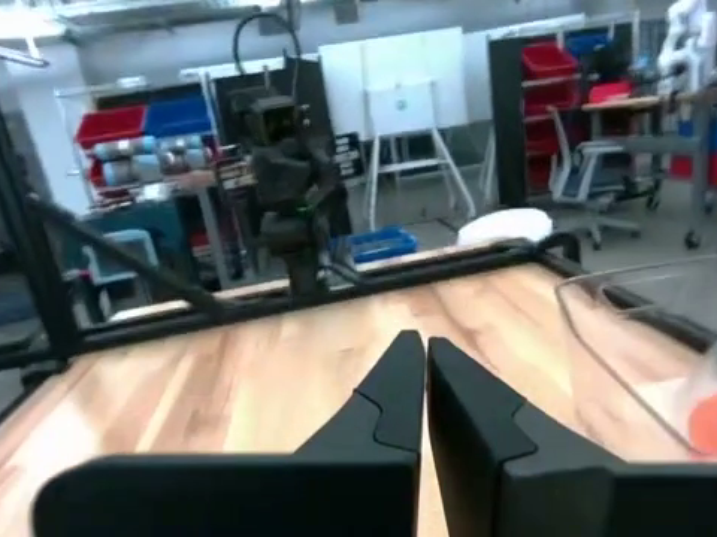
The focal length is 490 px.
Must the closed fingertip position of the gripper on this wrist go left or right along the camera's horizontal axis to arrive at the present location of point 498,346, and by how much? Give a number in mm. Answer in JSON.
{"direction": "right", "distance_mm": 137}

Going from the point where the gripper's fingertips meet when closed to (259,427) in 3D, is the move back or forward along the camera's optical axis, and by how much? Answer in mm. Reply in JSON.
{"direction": "forward", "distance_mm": 347}

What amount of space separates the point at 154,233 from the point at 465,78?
10.870 ft

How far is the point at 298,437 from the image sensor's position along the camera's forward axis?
1.406ft

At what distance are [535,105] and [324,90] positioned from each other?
1.839 meters

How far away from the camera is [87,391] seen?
0.594m

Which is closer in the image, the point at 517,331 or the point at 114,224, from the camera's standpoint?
the point at 517,331

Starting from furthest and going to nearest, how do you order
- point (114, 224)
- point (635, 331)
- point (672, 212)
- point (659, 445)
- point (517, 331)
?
point (672, 212) → point (114, 224) → point (517, 331) → point (635, 331) → point (659, 445)

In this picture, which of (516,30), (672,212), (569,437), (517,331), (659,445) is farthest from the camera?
(516,30)

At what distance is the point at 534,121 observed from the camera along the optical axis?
13.227 feet

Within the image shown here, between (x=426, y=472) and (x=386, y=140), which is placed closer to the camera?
(x=426, y=472)

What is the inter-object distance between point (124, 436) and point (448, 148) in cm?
454.7

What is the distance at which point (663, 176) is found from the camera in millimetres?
3294

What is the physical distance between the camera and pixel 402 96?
444.0cm

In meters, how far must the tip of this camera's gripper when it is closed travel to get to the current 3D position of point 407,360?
0.022

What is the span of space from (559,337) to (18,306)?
283.8 cm

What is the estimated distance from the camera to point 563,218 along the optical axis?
365.9 centimetres

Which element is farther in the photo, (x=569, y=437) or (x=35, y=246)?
(x=35, y=246)

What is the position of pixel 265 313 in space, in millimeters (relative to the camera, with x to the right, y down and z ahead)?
(-139, 68, 733)

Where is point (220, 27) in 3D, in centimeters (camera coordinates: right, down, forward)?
(-130.5, -229.5, 463.7)

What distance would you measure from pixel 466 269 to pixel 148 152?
2149 mm

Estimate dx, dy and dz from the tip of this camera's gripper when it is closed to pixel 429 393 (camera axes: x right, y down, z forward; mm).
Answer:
(-2, 4, -19)

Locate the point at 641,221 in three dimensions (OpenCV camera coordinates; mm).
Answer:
(2130, -354, 3512)

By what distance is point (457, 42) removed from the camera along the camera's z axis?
4.389 metres

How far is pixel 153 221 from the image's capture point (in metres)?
2.367

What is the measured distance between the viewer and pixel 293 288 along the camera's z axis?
74.3 cm

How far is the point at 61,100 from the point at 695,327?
4.926m
